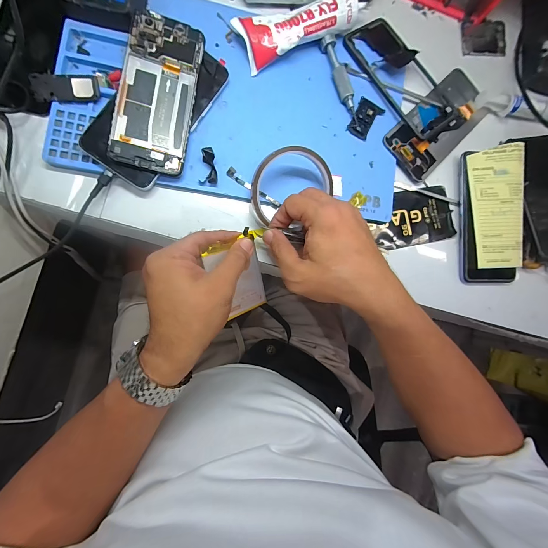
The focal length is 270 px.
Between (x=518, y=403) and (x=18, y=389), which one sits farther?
(x=518, y=403)

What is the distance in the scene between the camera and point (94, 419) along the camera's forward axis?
0.759 feet

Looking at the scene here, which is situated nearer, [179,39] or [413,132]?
[179,39]

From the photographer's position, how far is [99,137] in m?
0.270

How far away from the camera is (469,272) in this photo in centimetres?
33.3

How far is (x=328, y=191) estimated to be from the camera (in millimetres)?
304

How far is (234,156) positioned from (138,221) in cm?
12.7

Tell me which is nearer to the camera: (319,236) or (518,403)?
(319,236)

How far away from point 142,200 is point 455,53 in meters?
0.454

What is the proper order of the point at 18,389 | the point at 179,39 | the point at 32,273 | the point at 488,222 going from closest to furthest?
1. the point at 179,39
2. the point at 488,222
3. the point at 32,273
4. the point at 18,389

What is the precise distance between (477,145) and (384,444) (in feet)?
1.956

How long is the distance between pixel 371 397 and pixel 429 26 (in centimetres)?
55.2

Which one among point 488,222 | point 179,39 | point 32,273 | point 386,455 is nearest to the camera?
point 179,39

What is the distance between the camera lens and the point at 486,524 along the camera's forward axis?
0.210 metres

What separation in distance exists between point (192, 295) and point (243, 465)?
0.543 feet

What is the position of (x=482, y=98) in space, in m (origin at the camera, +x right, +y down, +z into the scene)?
(0.271, -0.228, 0.355)

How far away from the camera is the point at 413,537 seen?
188 mm

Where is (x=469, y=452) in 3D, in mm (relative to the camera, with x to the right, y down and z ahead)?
(193, 177, 270)

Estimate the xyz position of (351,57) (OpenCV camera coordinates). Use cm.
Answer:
(9.4, -26.4, 33.2)

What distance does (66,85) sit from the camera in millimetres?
276

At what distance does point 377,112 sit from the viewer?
333mm

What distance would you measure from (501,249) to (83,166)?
479 mm

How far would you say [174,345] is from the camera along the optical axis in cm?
22.2
